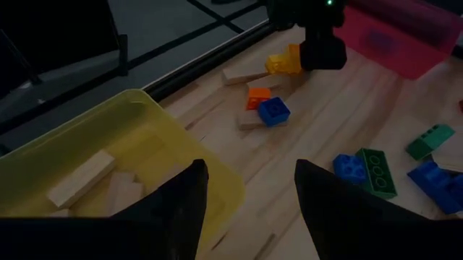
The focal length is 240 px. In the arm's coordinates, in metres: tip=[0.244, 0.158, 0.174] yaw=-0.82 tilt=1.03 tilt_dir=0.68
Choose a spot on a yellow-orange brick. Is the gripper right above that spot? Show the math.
Yellow-orange brick: at (283, 61)
Going straight down, the gripper lands at: (223, 253)
Offset right in the image: about 0.090 m
Offset up in the image: about 0.287 m
Image right, in the arm's axes = (cos(yaw), sin(yaw)) = (cos(-0.82), sin(-0.82)) = (0.682, -0.731)
Image up, in the arm's axes = (-sin(yaw), cos(yaw)) = (0.731, 0.682)
Move = offset right * image right + offset up * image up = 0.090 * (0.682, -0.731) + 0.287 * (0.731, 0.682) = (0.271, 0.130) m
Target = tip + move = (0.244, 0.158) + (0.271, 0.130) = (0.515, 0.288) m
Distance to move = sqrt(0.271^2 + 0.130^2) = 0.301 m
Lined up (within 0.02 m)? 0.301 >= 0.02, so no
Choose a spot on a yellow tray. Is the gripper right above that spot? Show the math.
Yellow tray: at (137, 123)
Going straight down, the gripper lands at: (223, 253)
Offset right in the image: about -0.120 m
Offset up in the image: about 0.149 m
Image right, in the arm's axes = (cos(yaw), sin(yaw)) = (cos(-0.82), sin(-0.82)) = (0.682, -0.731)
Image up, in the arm's axes = (-sin(yaw), cos(yaw)) = (0.731, 0.682)
Move = offset right * image right + offset up * image up = -0.120 * (0.682, -0.731) + 0.149 * (0.731, 0.682) = (0.027, 0.189) m
Target = tip + move = (0.244, 0.158) + (0.027, 0.189) = (0.271, 0.347) m
Distance to move = sqrt(0.027^2 + 0.189^2) = 0.191 m
Lined up (within 0.02 m)? 0.191 >= 0.02, so no
